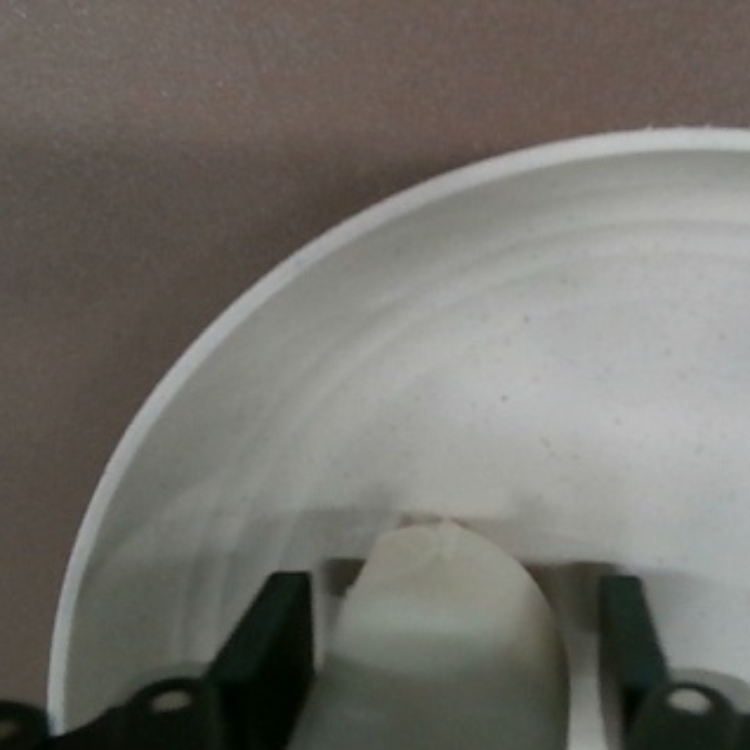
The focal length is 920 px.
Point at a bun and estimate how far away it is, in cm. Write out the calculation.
Pixel: (425, 704)
Endpoints: (310, 694), (567, 694)
Size in pixels = 567 - 310 = 257 px
Real size ≈ 3.8 cm
Distance = focal length · real size / size in pixels = 920 · 3.8 / 257 = 13.6 cm
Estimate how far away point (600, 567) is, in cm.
15.8
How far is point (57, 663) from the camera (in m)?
0.138
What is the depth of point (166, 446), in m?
0.141
